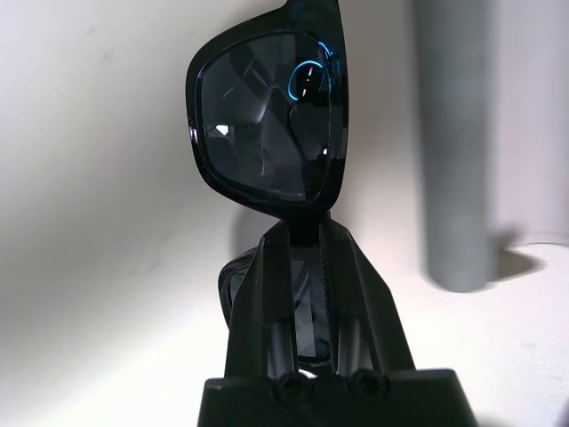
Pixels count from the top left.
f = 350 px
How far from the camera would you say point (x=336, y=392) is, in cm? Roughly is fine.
6cm.
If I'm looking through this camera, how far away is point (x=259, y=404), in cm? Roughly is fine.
6cm.
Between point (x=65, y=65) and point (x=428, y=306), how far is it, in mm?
209mm.
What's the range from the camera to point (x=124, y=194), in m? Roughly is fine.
0.15m.
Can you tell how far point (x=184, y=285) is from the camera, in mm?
166mm.
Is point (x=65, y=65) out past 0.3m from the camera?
No.
